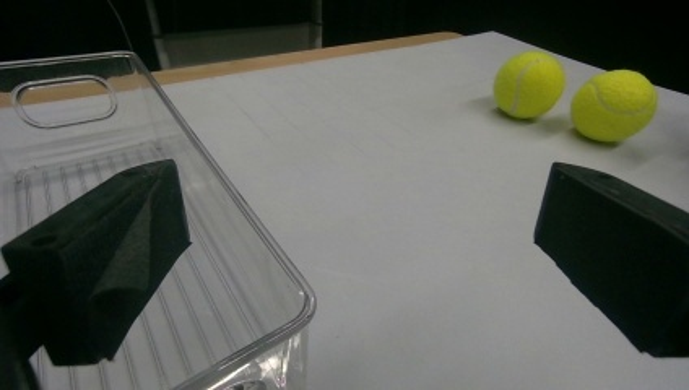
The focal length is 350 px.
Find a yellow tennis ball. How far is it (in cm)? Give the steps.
Location: (616, 98)
Edges: (599, 75), (629, 135)
Apparent size = √((629 − 599)² + (135 − 75)²) = 67 px
Real size ≈ 6.2 cm
Depth = focal length × real size / apparent size = 350 × 6.2 / 67 = 32.4 cm
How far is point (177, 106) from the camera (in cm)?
34.6
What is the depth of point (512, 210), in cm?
25.2
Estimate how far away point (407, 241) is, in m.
0.221
